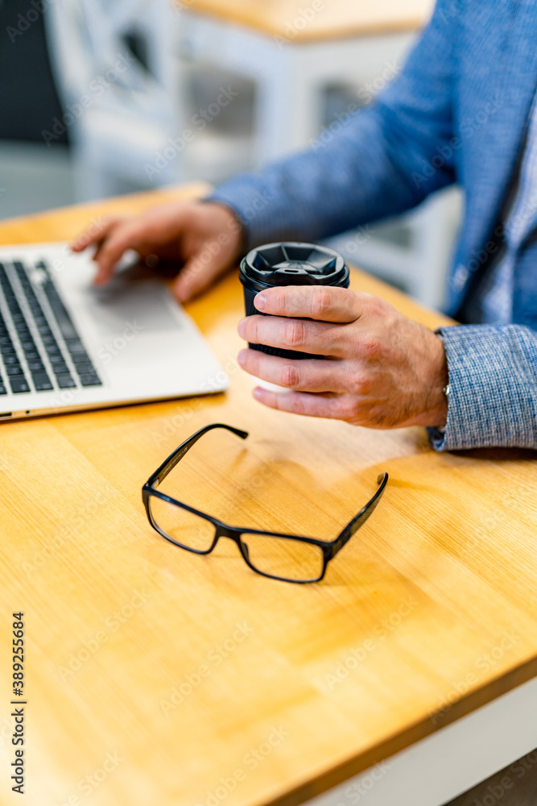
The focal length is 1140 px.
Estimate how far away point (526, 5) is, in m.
1.012
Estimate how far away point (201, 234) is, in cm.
111.3
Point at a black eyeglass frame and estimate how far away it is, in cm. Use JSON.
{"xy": [238, 531], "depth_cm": 74.6}
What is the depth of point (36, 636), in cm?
70.7
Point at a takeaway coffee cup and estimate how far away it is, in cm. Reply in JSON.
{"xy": [289, 274], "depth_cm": 83.0}
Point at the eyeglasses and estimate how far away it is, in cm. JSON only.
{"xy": [248, 541], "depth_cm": 77.3}
